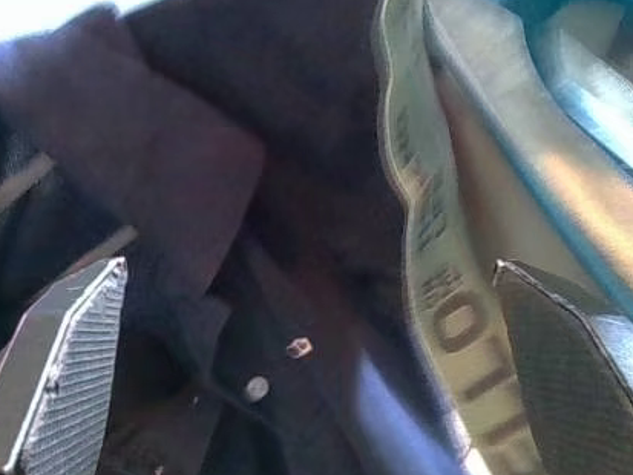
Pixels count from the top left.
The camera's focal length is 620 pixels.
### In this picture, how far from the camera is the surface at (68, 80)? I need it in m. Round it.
~0.24m

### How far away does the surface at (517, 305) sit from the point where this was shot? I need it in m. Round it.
~0.11m

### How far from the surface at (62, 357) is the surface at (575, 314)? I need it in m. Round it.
~0.07m

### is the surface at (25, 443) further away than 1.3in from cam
yes

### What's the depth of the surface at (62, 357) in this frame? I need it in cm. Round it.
~8cm

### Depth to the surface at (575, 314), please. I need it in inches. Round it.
~4in

